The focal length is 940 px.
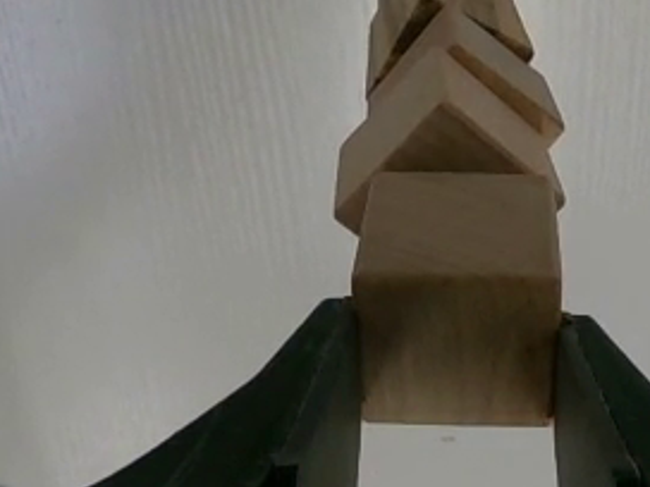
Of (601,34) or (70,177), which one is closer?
(601,34)

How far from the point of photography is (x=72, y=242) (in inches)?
14.96

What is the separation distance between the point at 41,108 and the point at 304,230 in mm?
104

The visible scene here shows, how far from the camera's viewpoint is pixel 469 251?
0.449 feet

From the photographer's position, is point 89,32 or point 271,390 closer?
point 271,390

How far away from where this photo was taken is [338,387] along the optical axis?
115 mm

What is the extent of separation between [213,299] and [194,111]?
0.268 feet

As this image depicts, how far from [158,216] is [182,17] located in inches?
3.15

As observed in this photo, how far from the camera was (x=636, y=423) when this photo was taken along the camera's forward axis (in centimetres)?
9.2

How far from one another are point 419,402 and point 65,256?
26.5 centimetres

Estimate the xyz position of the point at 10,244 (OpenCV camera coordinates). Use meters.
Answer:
(-0.118, 0.000, 0.382)

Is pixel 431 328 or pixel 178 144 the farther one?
pixel 178 144

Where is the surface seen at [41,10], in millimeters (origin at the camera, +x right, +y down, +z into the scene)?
(-95, -80, 333)

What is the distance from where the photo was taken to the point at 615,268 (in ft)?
1.225

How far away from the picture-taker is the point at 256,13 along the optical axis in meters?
0.329

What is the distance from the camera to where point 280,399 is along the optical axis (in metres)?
0.104

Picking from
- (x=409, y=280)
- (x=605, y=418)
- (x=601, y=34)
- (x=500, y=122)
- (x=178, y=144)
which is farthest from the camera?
(x=178, y=144)

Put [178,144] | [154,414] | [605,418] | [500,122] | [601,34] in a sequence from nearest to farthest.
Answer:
[605,418], [500,122], [601,34], [178,144], [154,414]

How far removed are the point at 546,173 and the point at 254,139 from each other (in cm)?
20.5

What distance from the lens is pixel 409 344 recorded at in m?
0.138

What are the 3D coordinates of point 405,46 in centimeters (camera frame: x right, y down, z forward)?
(1.8, -4.4, 21.0)

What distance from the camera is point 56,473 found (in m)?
0.442

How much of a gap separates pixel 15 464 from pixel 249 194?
0.564 feet
